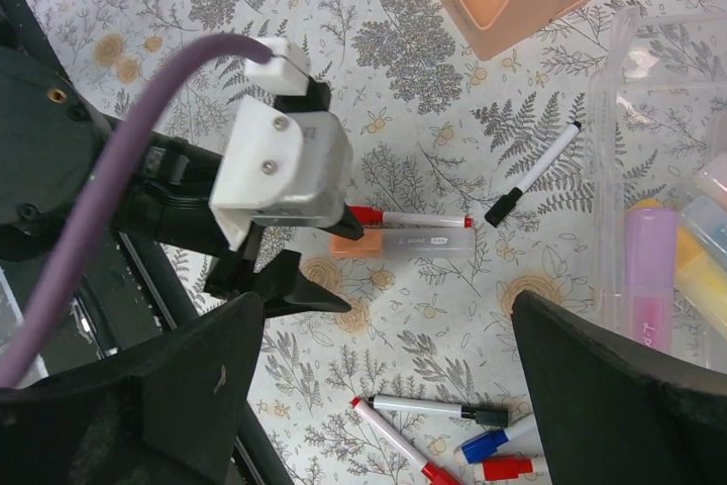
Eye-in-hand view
Input: Seen from the camera, does reaching the red-capped marker at pixel (390,434) from its left put the hand between the pink highlighter at pixel (651,222) and the red-capped marker at pixel (390,434)?
Output: No
Input: If this photo were rotated a quarter turn counterclockwise, would the pink highlighter at pixel (651,222) end up below or above the red marker at pixel (369,216)?
Output: Above
Input: Is the claim 'the pink highlighter at pixel (651,222) is nearer the camera than the red-capped marker at pixel (390,434)' true?
Output: Yes
Input: If you crop this photo from the top edge downward, is the red marker at pixel (369,216) the last of the two to be cut away, compared with the red-capped marker at pixel (390,434)?
Output: No
Input: Using top-left origin pixel coordinates, which of the red-capped marker at pixel (390,434) or the red marker at pixel (369,216) has the minimum vertical coordinate?
Output: The red marker
Input: If someone said the red marker at pixel (369,216) is nearer the camera than the pink highlighter at pixel (651,222), would they be right or wrong?
Output: Wrong
